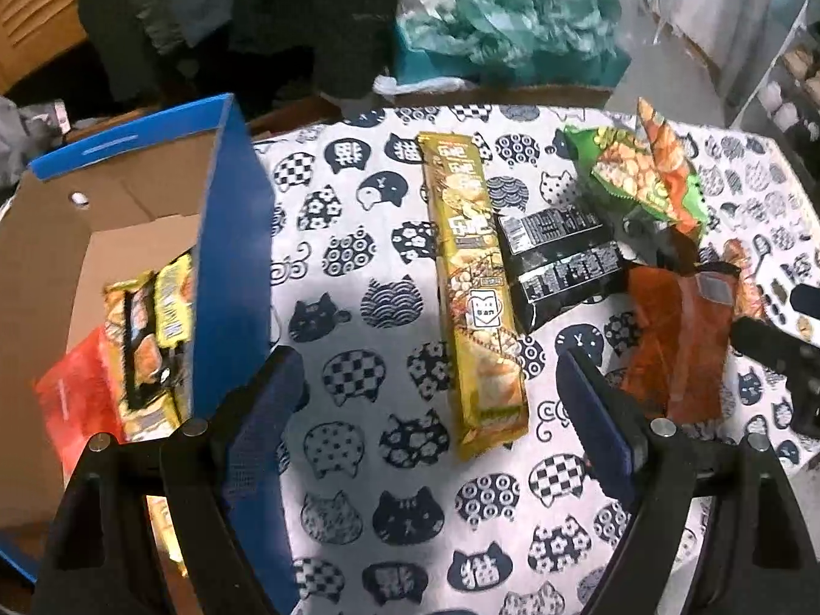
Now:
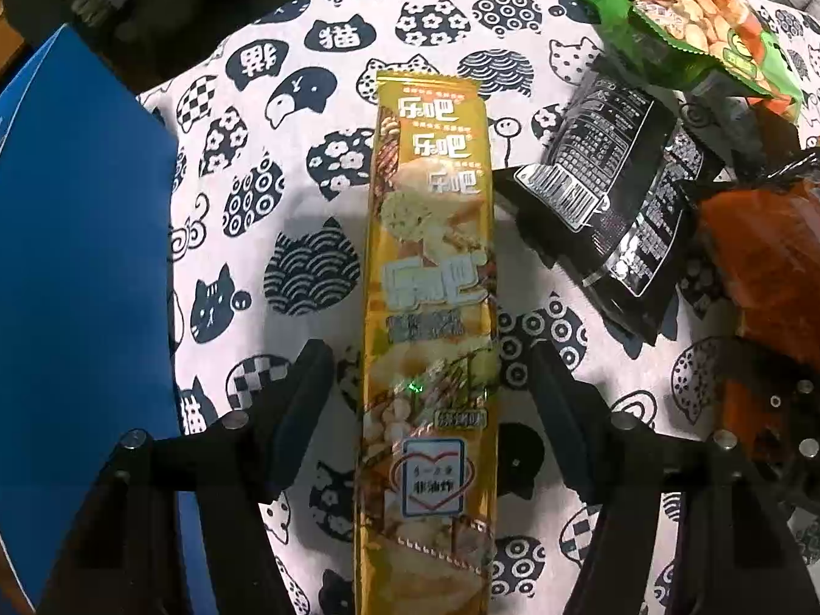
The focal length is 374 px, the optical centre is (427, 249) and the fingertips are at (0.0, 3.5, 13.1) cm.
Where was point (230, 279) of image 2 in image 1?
[331, 302]
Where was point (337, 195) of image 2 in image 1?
[411, 262]
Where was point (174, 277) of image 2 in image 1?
[272, 296]
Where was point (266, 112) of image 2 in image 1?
[357, 196]
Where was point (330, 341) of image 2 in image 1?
[403, 345]
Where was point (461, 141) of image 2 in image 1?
[484, 220]
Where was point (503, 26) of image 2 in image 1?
[513, 159]
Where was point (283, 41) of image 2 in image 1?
[366, 143]
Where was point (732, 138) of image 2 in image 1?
[656, 244]
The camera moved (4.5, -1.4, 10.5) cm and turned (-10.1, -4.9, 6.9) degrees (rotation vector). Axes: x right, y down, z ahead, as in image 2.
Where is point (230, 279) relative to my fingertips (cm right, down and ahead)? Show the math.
In image 1: (331, 302)
Lens distortion: too large to triangulate
Depth ~ 14.5 cm
Right of the camera ~ -8.5 cm
Down from the camera ~ 1.3 cm
Offset = (right, down, depth) - fingertips = (-8.5, 1.3, 14.5) - (0.0, 3.5, 13.1) = (-8.5, -2.2, 1.4) cm
Would closing now pinch that exact spot? no
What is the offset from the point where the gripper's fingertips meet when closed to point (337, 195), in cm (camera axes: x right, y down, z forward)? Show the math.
In image 1: (411, 262)
Lens distortion: small
Without the rotation = (411, 262) rotated by (10.1, 4.9, -6.9) degrees = (441, 196)
Parallax in x = 441 - 337 = 104 px
Pixels from centre = 441 - 427 = 14 px
Depth = (focal length * move right - pixels from centre * move ahead) / parallax = (374 * 4.5 - 14 * 10.5) / 104 = (1683 - 147) / 104 = 1536 / 104 = 14.8 cm
Right of the camera = (x - centre x) * depth / focal length = (337 - 427) * 14.8 / 374 = -3.6 cm
Down from the camera = (y - centre y) * depth / focal length = (195 - 249) * 14.8 / 374 = -2.1 cm
Offset = (right, down, depth) - fingertips = (-3.6, -2.1, 14.8) - (0.0, 3.5, 13.1) = (-3.6, -5.6, 1.7) cm
Would closing now pinch that exact spot? no
